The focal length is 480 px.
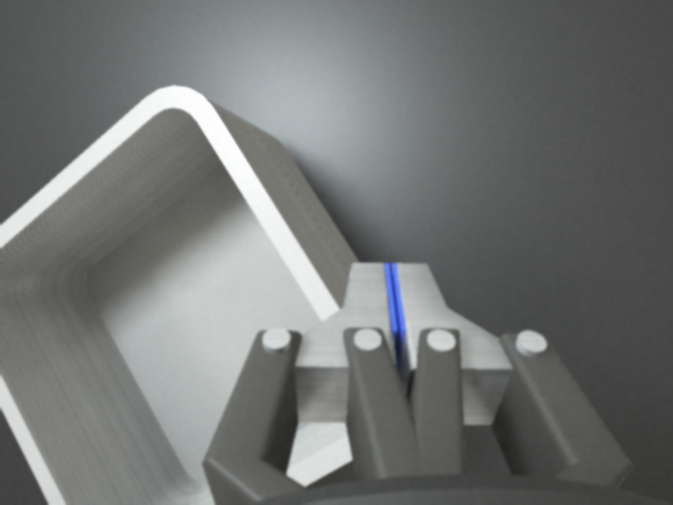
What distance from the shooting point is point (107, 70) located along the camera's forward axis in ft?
0.878

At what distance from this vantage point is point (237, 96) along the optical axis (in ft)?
0.808

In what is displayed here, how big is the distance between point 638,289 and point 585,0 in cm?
12.4

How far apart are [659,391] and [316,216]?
161 millimetres

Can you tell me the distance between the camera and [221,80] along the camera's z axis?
0.816 ft

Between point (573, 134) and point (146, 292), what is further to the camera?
point (146, 292)

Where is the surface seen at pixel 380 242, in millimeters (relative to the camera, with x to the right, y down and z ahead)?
(21, -5, 227)

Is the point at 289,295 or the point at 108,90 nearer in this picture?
the point at 289,295

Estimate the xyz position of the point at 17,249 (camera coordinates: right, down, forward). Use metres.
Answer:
(-0.139, -0.001, 0.207)

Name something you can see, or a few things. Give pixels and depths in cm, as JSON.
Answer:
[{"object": "bin", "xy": [159, 301], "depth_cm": 25.6}]

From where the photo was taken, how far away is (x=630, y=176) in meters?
0.199

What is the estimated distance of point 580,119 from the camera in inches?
8.01

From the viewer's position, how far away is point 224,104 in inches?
9.78

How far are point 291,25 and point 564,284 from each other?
17.9cm

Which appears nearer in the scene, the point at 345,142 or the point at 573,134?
the point at 573,134

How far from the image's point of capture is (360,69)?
0.750ft

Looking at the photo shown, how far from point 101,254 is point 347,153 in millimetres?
146

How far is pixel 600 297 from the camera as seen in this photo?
0.663 feet
